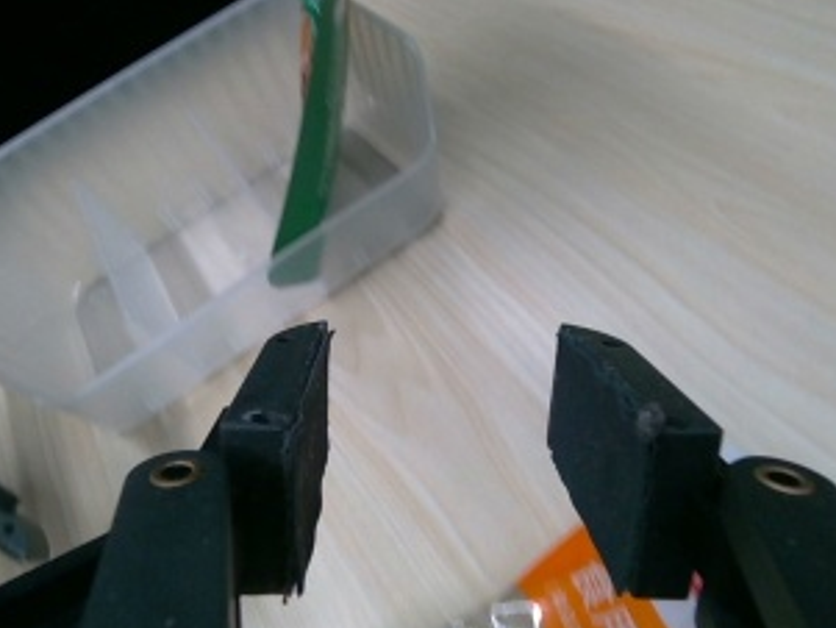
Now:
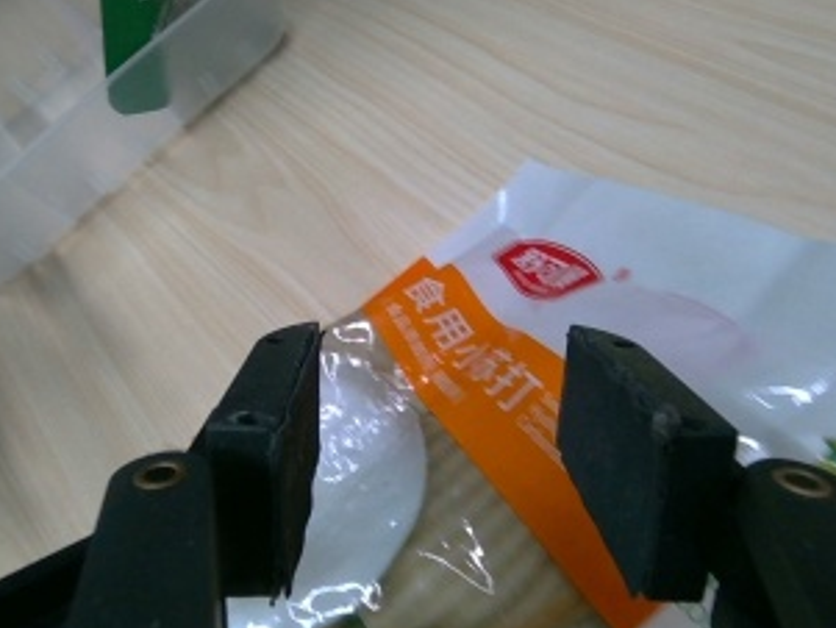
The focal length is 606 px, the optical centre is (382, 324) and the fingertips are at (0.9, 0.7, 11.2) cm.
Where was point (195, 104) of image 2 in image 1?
[343, 273]
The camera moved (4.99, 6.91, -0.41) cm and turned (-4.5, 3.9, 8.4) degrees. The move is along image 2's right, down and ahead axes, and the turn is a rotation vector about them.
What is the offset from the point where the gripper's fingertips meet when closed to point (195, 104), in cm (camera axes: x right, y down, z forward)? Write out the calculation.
Match in image 1: (343, 273)
Lens distortion: small
With the camera's turn undone = (343, 273) rotated by (4.5, -3.9, -8.4) degrees = (290, 234)
Disparity in y = 234 - 104 = 130 px
Pixels from centre = 234 - 324 = -90 px
Depth = (focal length * move down - pixels from centre * move ahead) / disparity = (606 * 6.91 - (-90) * (-0.41)) / 130 = (4187.46 - 36.9) / 130 = 4150.56 / 130 = 31.9 cm
Right of the camera = (x - centre x) * depth / focal length = (195 - 382) * 31.9 / 606 = -9.8 cm
Down from the camera = (y - centre y) * depth / focal length = (104 - 324) * 31.9 / 606 = -11.6 cm
From the fingertips = (right, down, depth) - fingertips = (-9.8, -11.6, 31.9) - (0.9, 0.7, 11.2) = (-10.7, -12.3, 20.7) cm
Would the fingertips close on that exact spot? no
